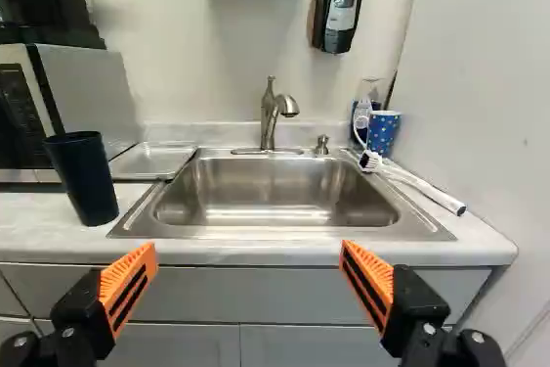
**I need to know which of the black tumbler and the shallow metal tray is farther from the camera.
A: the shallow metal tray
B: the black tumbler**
A

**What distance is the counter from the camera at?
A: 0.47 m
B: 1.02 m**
A

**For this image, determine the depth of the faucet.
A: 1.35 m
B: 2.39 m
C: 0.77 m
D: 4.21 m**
C

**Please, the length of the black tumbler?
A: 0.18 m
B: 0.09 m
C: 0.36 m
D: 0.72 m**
A

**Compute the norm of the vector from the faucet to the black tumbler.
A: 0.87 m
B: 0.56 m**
B

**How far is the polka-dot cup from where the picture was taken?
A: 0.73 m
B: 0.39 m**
A

